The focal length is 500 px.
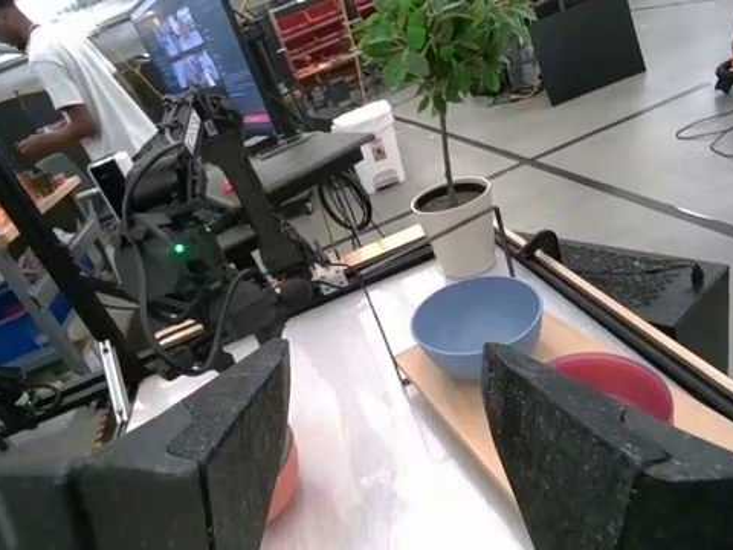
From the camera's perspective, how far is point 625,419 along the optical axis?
0.231ft

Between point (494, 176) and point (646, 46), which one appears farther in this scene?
point (646, 46)

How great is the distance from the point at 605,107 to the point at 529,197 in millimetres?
1483

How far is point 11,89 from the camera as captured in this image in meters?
4.31

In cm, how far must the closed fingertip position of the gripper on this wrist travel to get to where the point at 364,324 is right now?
74.0

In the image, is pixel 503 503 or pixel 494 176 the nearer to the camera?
pixel 503 503

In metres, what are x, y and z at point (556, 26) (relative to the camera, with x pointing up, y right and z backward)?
(2.071, 1.579, -4.182)

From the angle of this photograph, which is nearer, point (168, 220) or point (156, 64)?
point (168, 220)

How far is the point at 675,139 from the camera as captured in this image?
121.71 inches

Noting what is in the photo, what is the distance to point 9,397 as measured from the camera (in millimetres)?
892

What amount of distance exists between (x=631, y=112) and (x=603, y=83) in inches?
33.35

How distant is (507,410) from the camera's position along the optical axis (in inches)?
3.65

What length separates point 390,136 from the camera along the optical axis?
3684mm

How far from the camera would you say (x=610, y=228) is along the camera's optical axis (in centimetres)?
249.4

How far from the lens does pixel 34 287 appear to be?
2.17m

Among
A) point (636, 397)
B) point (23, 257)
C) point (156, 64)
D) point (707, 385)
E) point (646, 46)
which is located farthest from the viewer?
point (646, 46)

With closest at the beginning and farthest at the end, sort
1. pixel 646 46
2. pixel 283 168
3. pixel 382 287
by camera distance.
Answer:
pixel 382 287 < pixel 283 168 < pixel 646 46

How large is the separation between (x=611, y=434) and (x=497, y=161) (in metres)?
3.86

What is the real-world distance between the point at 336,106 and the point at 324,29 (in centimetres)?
79.7

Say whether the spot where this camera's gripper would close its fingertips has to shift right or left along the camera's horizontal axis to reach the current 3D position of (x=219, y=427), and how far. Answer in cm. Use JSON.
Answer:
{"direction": "left", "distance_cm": 2.5}

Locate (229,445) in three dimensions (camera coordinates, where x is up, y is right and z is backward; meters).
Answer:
(-0.024, -0.019, -0.068)

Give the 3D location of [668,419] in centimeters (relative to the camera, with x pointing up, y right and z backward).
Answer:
(-11.4, 23.7, -39.9)

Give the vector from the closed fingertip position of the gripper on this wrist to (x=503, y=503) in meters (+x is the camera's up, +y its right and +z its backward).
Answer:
(-0.207, 0.129, -0.383)

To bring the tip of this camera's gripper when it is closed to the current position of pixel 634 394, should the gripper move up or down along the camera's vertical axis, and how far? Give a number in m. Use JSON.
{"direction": "down", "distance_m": 0.089}

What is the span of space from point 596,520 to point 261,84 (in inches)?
49.69

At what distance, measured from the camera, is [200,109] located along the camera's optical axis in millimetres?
623

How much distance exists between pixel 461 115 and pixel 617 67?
144.1 cm
